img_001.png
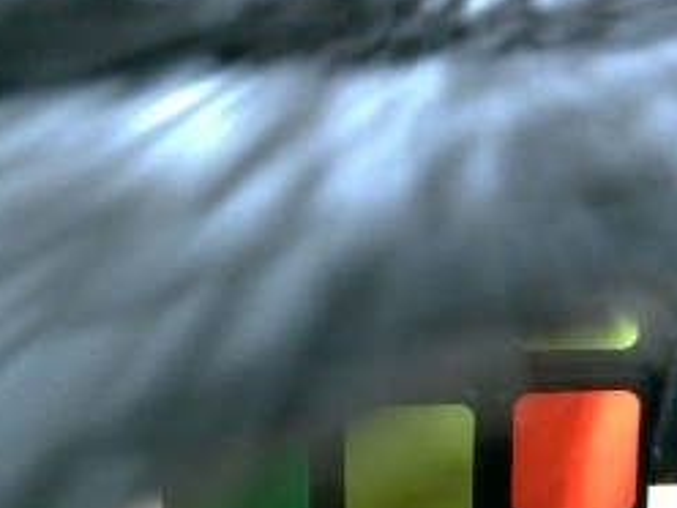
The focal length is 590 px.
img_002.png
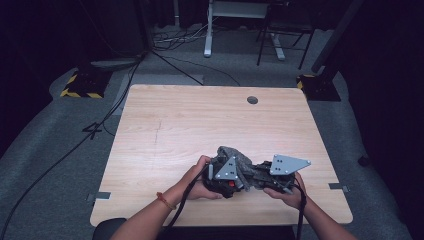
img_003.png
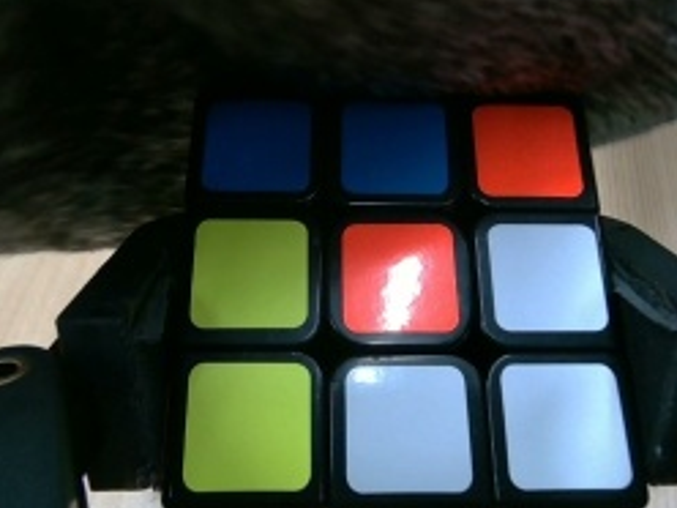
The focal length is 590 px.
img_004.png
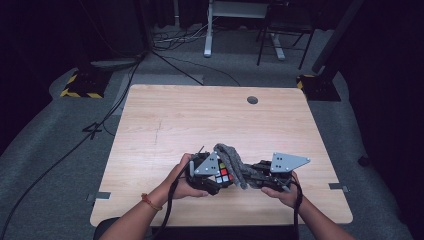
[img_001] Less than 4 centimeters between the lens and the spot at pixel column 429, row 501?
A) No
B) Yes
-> A
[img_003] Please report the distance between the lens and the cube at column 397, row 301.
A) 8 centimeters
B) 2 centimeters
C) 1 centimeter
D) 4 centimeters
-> A
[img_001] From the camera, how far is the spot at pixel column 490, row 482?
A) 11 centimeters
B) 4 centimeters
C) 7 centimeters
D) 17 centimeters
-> C
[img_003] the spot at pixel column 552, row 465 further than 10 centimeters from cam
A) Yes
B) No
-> B
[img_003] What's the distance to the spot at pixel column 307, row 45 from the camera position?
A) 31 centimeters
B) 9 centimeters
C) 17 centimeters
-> B
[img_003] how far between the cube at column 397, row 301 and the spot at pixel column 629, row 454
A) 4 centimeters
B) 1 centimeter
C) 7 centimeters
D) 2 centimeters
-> A
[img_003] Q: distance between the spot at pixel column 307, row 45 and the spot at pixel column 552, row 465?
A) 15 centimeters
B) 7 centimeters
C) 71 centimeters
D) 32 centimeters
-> B
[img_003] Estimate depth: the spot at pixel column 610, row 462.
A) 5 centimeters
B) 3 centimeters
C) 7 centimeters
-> C
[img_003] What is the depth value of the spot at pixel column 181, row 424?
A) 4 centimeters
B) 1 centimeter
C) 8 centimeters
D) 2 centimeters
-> C
